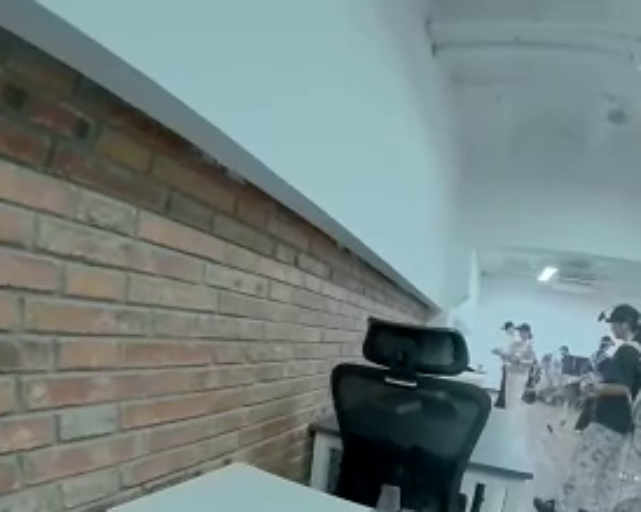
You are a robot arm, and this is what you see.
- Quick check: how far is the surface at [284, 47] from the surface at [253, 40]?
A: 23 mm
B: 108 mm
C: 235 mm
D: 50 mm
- B
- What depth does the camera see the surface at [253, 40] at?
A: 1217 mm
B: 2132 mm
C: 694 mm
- C
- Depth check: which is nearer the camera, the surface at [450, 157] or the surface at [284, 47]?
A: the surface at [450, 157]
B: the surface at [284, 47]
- B
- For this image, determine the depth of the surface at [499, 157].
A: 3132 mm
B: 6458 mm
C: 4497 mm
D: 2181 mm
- A
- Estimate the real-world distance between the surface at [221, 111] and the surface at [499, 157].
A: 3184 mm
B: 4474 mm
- A
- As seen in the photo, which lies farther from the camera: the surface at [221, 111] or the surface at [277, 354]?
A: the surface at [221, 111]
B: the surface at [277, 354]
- B
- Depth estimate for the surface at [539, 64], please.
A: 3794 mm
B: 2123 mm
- B
